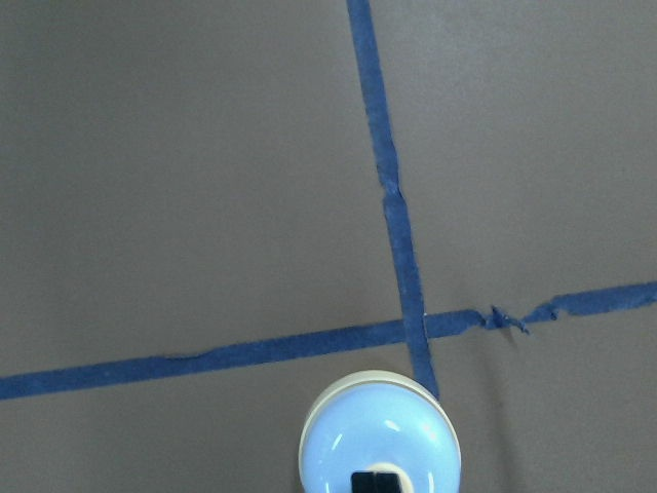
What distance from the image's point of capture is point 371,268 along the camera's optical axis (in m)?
0.207

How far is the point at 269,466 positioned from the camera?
0.668 feet

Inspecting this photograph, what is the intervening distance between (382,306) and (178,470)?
0.114 meters

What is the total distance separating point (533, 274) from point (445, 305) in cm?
4.0

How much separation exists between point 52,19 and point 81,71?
0.098 feet

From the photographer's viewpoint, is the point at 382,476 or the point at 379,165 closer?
the point at 382,476

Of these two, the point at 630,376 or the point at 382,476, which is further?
the point at 630,376

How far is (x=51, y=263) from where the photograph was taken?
8.42 inches

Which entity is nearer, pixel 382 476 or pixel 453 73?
pixel 382 476

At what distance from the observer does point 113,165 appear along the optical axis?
0.706 ft

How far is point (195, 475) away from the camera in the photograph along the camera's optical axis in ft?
0.672

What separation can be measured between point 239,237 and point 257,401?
72 millimetres

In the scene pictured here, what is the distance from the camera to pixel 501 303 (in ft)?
0.669

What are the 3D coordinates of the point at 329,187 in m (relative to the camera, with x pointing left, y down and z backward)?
(0.000, -0.025, -0.210)

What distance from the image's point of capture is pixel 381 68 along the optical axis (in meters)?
0.213

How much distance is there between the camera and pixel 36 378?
0.211 metres

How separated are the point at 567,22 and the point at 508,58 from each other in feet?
0.101

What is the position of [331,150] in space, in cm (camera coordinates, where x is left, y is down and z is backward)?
(-0.1, -4.2, -21.1)

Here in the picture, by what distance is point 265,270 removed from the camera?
0.209 meters

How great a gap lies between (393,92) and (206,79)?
85mm

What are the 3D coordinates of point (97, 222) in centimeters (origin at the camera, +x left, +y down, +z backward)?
(10.5, -1.0, -21.4)
